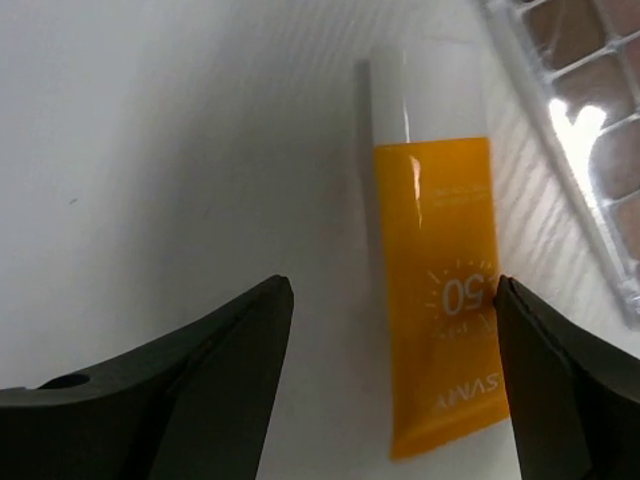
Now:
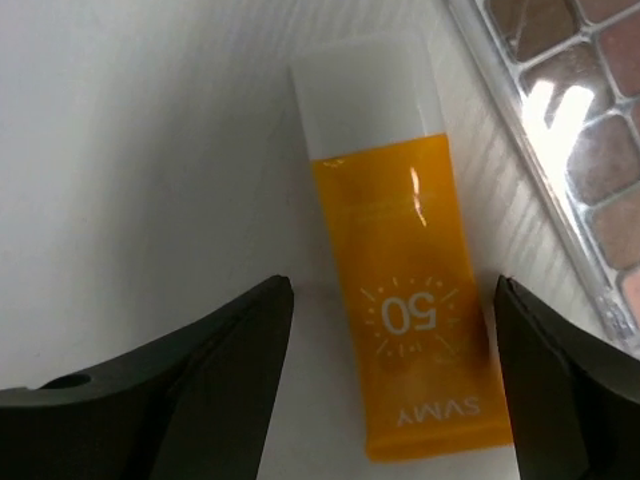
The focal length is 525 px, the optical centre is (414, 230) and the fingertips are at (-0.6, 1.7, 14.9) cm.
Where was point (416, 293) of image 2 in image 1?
[472, 275]
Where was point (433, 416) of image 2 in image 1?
[462, 397]
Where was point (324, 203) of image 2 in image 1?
[383, 190]
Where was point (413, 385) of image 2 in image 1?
[453, 367]
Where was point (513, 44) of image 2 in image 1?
[548, 54]
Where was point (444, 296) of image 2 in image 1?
[490, 277]
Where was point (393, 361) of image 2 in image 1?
[443, 344]
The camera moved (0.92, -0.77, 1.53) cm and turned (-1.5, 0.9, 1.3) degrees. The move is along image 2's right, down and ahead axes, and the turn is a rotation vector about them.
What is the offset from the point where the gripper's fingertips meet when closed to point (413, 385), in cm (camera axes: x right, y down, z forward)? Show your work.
Match in image 1: (453, 367)
Lens distortion: small
Corrected for the turn = (453, 367) rotated by (1.5, -0.9, -1.3) degrees = (447, 351)
Shift in x = 447 - 413 = 34 px
Pixels from centre = 447 - 414 = 33 px
Depth = (focal length * move right - pixels from centre * move ahead) / shift = (525 * 0.92 - 33 * 1.53) / 34 = (483 - 50.49) / 34 = 432.51 / 34 = 12.7 cm
Right of the camera = (x - centre x) * depth / focal length = (413 - 414) * 12.7 / 525 = 0.0 cm
Down from the camera = (y - centre y) * depth / focal length = (385 - 230) * 12.7 / 525 = 3.7 cm
From the fingertips = (right, down, depth) - fingertips = (0.0, 3.7, 12.7) - (-0.6, 1.7, 14.9) = (0.6, 2.0, -2.2) cm
Between the fingers? maybe
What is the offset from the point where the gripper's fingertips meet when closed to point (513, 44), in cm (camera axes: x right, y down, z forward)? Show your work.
Match in image 1: (548, 54)
Lens distortion: small
Corrected for the turn = (548, 54) rotated by (1.5, -0.9, -1.3) degrees = (536, 36)
Shift in x = 536 - 513 = 23 px
Pixels from centre = 536 - 414 = 122 px
Depth = (focal length * move right - pixels from centre * move ahead) / shift = (525 * 0.92 - 122 * 1.53) / 23 = (483 - 186.66) / 23 = 296.34 / 23 = 12.9 cm
Right of the camera = (x - centre x) * depth / focal length = (513 - 414) * 12.9 / 525 = 2.4 cm
Down from the camera = (y - centre y) * depth / focal length = (44 - 230) * 12.9 / 525 = -4.6 cm
From the fingertips = (right, down, depth) - fingertips = (2.4, -4.6, 12.9) - (-0.6, 1.7, 14.9) = (3.0, -6.3, -2.0) cm
Between the fingers? no
